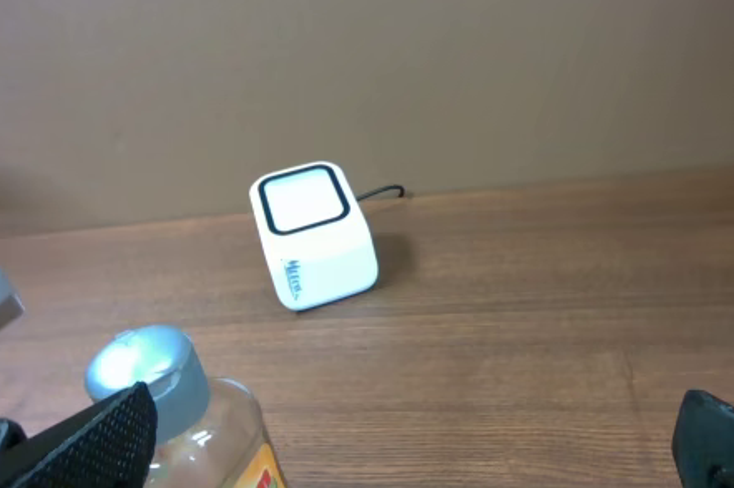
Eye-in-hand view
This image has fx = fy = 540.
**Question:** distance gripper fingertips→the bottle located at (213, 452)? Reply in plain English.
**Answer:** Looks like 10.7cm.

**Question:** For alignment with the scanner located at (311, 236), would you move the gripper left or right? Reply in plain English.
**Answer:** The answer is left.

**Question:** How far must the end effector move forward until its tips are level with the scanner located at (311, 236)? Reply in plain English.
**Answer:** About 33.1cm along the axis.

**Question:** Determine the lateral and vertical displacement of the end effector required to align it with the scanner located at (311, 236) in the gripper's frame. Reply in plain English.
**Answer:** Shift 8.9cm left and 13.0cm down.

